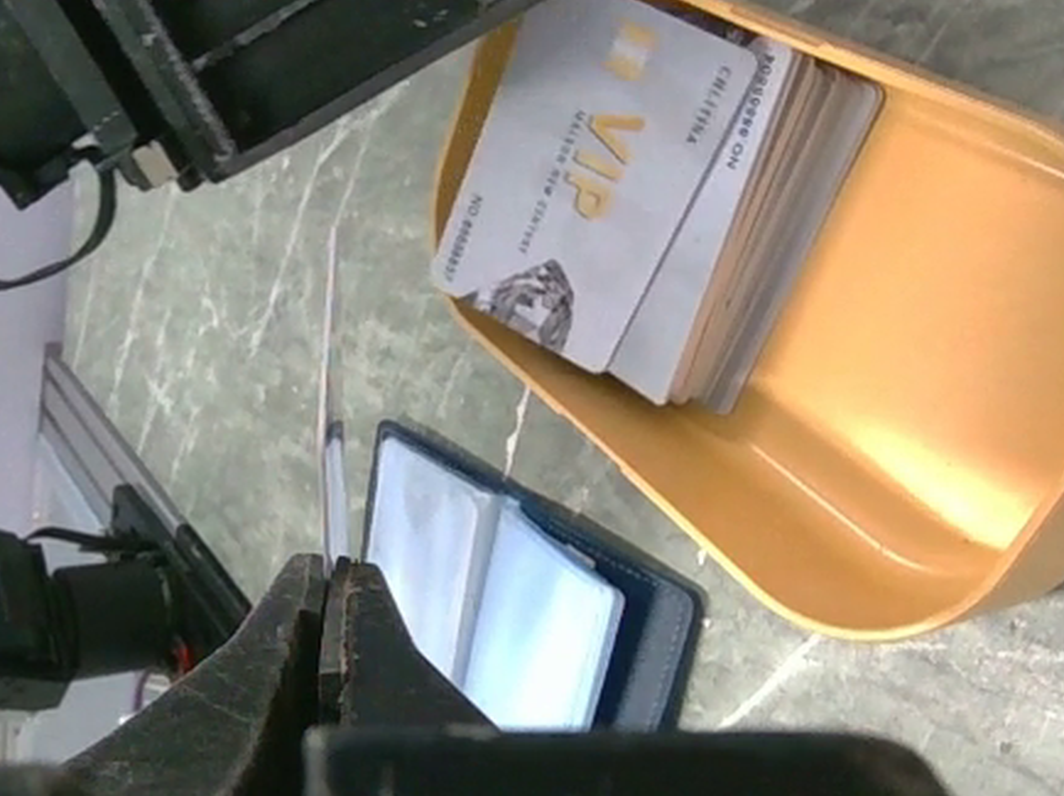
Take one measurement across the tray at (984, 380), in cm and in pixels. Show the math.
Physical span ≈ 10.2 cm
Edge pixels: (738, 580), (930, 76)
Apparent span = √((930 - 738)² + (580 - 76)²) = 539 px
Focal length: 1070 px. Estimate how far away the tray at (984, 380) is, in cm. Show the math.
Depth = focal length · physical span / apparent span = 1070 · 10.2 / 539 = 20.2 cm
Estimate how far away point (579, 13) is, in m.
0.266
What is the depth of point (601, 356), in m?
0.275
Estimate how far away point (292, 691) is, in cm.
9.4
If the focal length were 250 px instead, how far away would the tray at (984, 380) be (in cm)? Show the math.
Depth = focal length · physical span / apparent span = 250 · 10.2 / 539 = 4.7 cm
